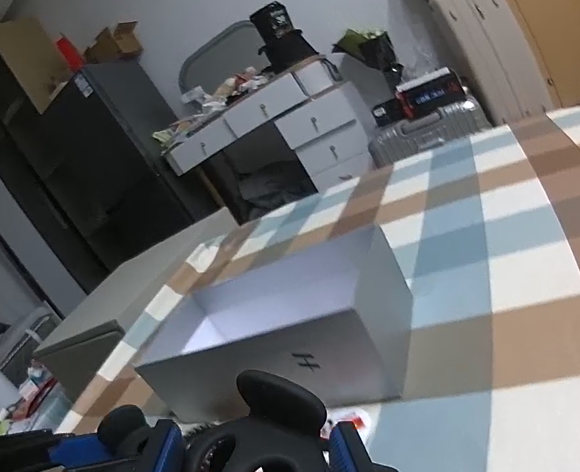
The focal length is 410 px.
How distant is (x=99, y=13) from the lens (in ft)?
7.208

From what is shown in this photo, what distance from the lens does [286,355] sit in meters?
0.217

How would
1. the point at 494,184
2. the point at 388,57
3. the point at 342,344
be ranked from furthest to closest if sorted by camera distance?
1. the point at 388,57
2. the point at 494,184
3. the point at 342,344

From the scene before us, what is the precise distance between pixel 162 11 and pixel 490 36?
5.860ft

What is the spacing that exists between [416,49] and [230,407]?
82.11 inches

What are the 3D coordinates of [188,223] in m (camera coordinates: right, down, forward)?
(-0.552, -0.077, 2.191)

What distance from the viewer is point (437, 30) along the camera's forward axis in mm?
1802

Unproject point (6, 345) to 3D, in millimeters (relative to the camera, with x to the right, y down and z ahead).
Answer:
(-1352, 458, 1545)

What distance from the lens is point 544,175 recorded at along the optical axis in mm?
342

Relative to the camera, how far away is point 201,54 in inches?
83.89

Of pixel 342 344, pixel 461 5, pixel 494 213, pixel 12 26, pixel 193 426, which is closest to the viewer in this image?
pixel 342 344

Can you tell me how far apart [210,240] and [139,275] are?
0.150 meters

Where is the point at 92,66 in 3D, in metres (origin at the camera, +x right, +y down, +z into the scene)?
(-1.048, -1.005, 1.941)

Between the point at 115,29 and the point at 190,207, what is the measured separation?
1247 millimetres

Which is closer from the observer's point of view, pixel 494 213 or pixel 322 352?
pixel 322 352

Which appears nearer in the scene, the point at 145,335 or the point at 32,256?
the point at 145,335

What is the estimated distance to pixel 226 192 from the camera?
232.3 centimetres

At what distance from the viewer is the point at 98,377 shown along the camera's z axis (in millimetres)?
462

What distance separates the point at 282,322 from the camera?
1.091 feet

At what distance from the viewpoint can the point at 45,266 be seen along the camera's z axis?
9.135ft

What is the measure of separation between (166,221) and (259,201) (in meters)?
0.533

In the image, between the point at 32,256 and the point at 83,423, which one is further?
the point at 32,256

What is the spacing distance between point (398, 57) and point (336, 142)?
0.653m
